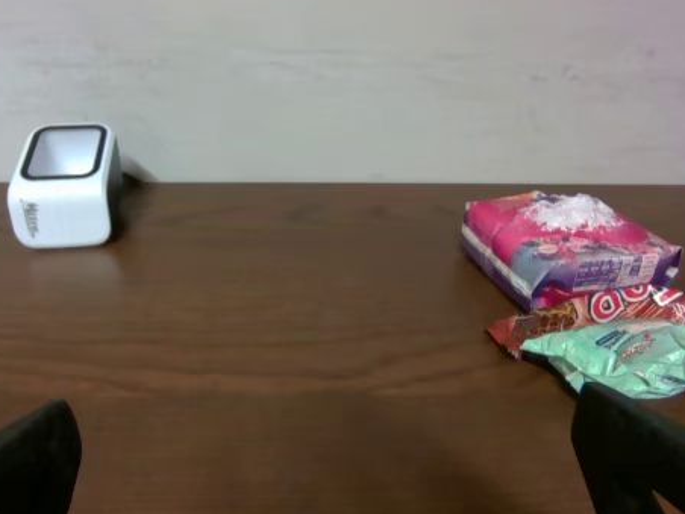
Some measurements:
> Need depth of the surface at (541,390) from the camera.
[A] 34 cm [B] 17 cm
A
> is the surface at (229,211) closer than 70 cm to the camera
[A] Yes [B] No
A
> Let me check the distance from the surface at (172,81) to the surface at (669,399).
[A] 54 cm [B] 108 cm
A
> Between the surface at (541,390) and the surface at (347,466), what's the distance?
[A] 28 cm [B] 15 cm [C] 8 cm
B
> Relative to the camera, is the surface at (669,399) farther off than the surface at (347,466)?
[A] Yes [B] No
A
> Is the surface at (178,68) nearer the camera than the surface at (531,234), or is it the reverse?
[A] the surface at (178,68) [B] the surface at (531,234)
B
